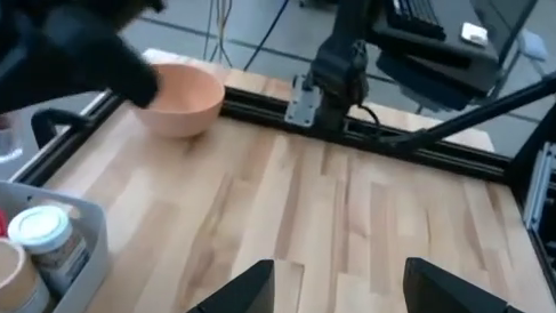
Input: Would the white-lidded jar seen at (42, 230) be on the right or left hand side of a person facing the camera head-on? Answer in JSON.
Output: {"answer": "right"}
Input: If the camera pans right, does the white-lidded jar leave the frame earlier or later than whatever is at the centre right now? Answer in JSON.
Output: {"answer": "earlier"}
